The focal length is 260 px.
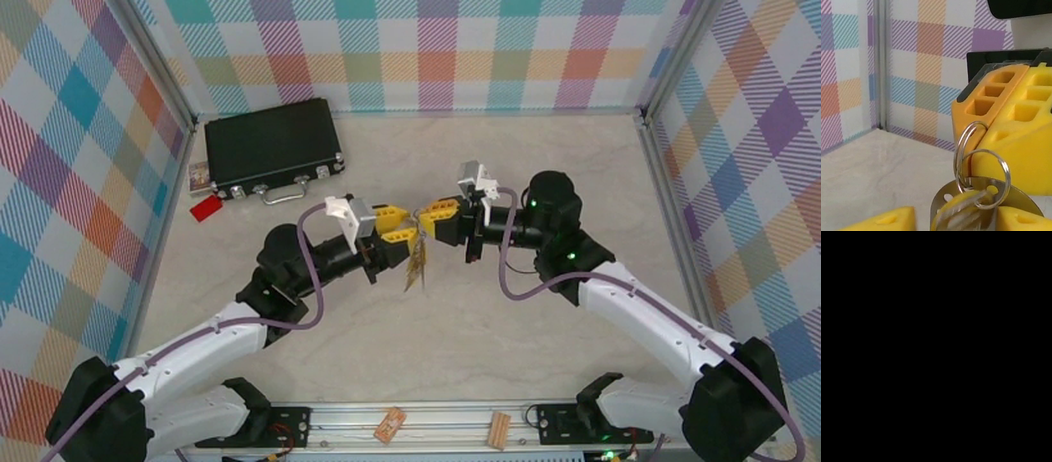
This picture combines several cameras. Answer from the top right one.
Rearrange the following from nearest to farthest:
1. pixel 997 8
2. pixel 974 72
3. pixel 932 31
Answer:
pixel 997 8 < pixel 974 72 < pixel 932 31

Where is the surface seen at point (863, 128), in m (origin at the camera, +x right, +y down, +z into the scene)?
(-0.237, 0.043, 0.877)

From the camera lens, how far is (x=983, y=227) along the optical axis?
93 millimetres

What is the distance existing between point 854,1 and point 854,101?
0.280 meters

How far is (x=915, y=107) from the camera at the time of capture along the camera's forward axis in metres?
0.878

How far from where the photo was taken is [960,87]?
780 mm

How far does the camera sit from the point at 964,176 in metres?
0.092

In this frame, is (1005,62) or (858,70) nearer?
(1005,62)

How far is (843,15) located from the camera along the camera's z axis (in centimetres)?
71.8

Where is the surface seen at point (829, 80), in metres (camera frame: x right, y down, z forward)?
(-0.284, -0.092, 0.721)

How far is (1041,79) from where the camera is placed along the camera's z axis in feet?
0.381

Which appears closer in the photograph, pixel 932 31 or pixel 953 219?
pixel 953 219

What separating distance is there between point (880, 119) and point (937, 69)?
0.278 meters

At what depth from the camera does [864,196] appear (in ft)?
1.811

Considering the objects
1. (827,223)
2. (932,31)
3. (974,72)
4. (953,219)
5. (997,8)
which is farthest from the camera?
(932,31)

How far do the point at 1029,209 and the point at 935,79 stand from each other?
73.5cm

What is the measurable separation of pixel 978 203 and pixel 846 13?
0.749m

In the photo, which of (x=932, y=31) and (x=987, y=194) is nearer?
(x=987, y=194)

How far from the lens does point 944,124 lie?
33.15 inches

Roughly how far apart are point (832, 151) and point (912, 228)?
2.243ft

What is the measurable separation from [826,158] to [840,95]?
187 mm

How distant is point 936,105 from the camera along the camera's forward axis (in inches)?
32.97

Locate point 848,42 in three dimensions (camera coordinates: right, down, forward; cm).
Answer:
(-24.3, -20.3, 75.4)
